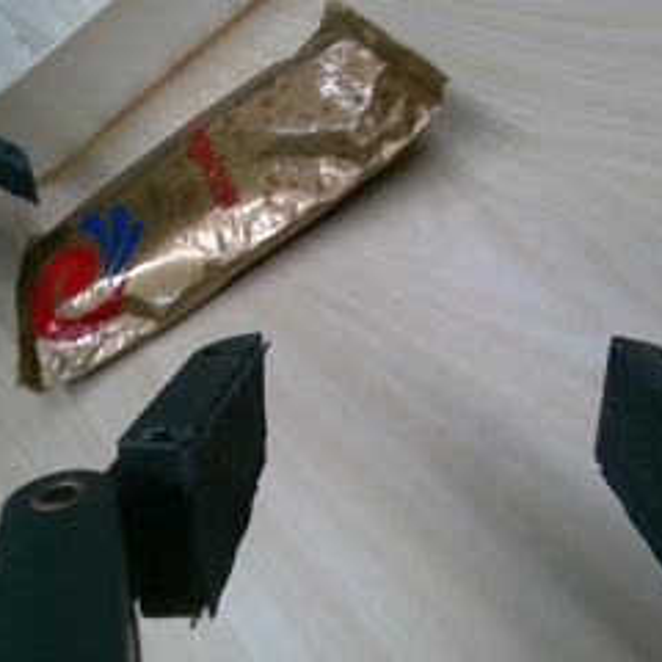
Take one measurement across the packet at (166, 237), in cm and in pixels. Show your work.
Real size ≈ 19.1 cm
Edges: (20, 355), (403, 48)
Size in pixels = sqrt((403 - 20)^2 + (355 - 48)^2) = 491 px
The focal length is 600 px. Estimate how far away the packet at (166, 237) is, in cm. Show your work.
Distance from the camera = focal length * real size / size in pixels = 600 * 19.1 / 491 = 23.3 cm
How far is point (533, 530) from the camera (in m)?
0.150
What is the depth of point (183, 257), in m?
0.228
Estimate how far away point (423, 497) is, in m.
0.165
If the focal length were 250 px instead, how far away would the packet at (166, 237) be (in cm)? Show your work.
Distance from the camera = focal length * real size / size in pixels = 250 * 19.1 / 491 = 9.7 cm
